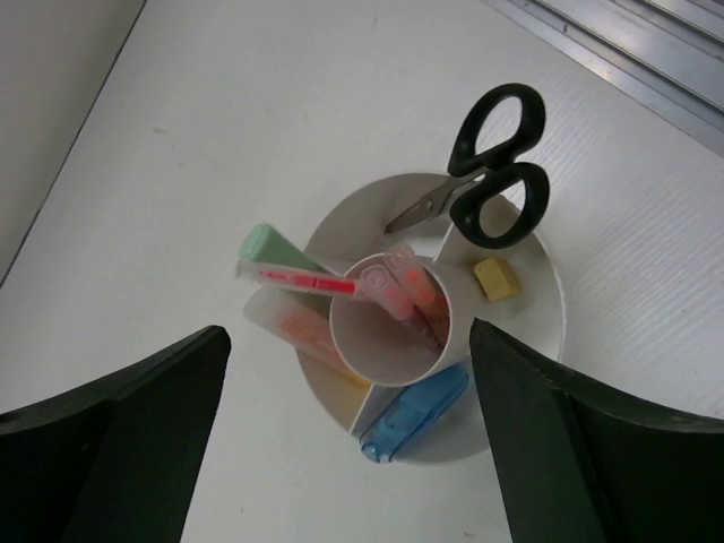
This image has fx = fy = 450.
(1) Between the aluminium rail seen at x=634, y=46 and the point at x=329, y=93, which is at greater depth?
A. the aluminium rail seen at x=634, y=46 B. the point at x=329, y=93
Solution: B.
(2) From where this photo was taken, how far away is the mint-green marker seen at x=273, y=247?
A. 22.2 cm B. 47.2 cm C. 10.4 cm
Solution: A.
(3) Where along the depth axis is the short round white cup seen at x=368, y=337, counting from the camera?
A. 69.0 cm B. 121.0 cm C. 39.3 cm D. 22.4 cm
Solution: D.
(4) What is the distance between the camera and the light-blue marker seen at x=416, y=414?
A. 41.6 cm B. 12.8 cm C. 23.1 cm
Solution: C.
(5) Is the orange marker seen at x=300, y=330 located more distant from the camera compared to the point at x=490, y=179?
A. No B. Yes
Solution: B.
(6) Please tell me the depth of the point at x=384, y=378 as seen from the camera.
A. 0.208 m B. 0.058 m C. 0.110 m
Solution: A.
